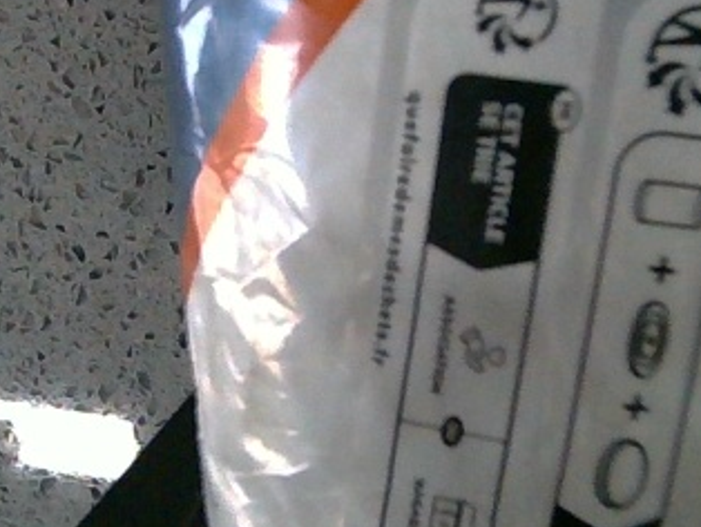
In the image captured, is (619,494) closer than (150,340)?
Yes

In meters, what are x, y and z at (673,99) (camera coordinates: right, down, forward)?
(0.021, -0.011, 0.058)

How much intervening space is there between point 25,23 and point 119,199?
3.2 cm

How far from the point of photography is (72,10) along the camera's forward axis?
13.8 centimetres

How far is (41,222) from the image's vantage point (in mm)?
148

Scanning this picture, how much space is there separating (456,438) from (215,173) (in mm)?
26

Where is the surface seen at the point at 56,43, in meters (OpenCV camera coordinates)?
(-0.047, -0.035, 0.140)

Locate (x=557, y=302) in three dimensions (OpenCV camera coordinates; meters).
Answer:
(0.014, 0.003, 0.061)

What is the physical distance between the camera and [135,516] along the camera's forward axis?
72mm

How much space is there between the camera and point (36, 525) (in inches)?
6.50

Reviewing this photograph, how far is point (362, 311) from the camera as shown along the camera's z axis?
0.207 feet

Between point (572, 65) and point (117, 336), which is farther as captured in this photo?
point (117, 336)

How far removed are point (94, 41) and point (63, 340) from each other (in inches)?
2.02

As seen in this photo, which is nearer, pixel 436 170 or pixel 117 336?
pixel 436 170

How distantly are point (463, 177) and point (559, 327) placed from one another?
12 millimetres

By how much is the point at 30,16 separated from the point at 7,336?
0.055 metres

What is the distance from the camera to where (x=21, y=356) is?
15.6 cm

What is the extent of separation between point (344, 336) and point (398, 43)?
21 millimetres

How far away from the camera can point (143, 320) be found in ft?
0.490

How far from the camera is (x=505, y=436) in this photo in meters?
0.063

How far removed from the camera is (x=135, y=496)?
7.4 centimetres
